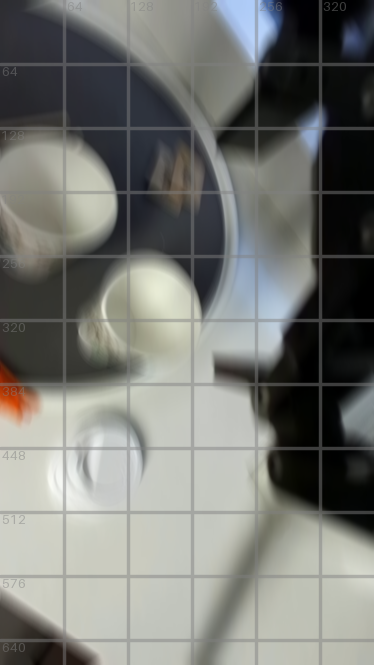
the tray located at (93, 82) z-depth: 44.6 cm.
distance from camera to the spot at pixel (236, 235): 51.7 cm.
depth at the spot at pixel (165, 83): 49.9 cm.
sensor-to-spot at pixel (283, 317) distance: 58.4 cm.
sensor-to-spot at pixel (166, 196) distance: 47.1 cm.
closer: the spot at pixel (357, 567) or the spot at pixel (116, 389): The spot at pixel (116, 389).
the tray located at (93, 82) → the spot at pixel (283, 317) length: 39.8 cm.
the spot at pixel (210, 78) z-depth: 51.4 cm.
